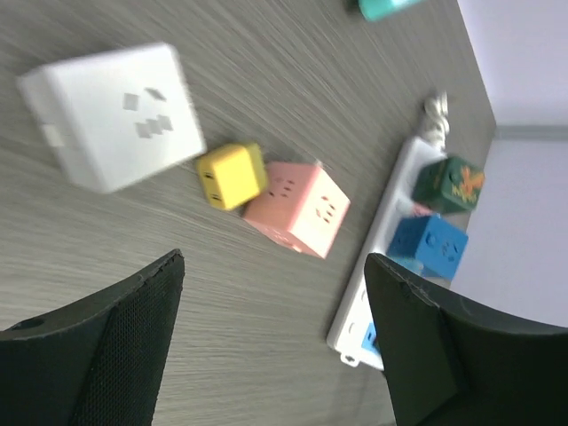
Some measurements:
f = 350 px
[request] Find the true width of the white cube adapter. Measure in cm.
[reply] around 8.0cm
[request] What's the 3D distance the strip at pixel (375, 236) to the white cube adapter at pixel (112, 116) in cm?
[reply] around 34.9cm
[request] Is it the white cube adapter or the strip that's closer to the camera?
[reply] the white cube adapter
